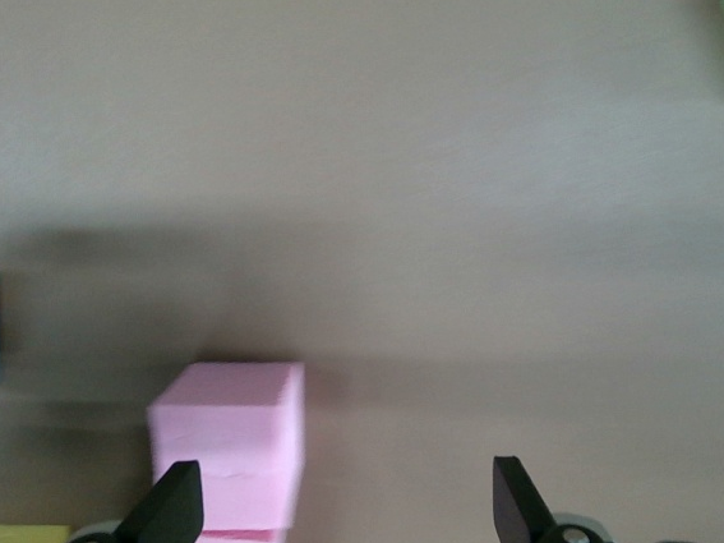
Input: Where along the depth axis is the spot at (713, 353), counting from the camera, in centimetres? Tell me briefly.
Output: From the viewpoint of this photo, the spot at (713, 353) is 28.2 centimetres away.
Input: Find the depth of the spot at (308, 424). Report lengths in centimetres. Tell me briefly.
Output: From the viewpoint of this photo, the spot at (308, 424) is 28.7 centimetres away.
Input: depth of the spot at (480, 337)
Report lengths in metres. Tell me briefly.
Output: Relative to the camera, the spot at (480, 337) sits at a depth of 0.280 metres.
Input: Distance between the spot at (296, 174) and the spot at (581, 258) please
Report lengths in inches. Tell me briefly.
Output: The distance of the spot at (296, 174) from the spot at (581, 258) is about 6.5 inches.
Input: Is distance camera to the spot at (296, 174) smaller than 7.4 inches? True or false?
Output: False
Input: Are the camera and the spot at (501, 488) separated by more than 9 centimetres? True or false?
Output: True
